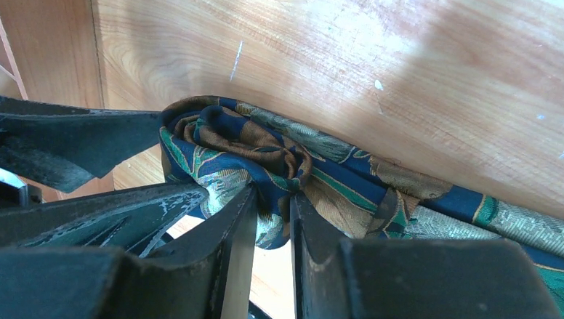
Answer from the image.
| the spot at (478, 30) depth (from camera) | 95 mm |
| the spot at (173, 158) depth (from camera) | 143 mm |
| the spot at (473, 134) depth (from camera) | 111 mm |
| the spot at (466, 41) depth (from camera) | 98 mm |
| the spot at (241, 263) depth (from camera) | 100 mm |
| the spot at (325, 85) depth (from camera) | 134 mm |
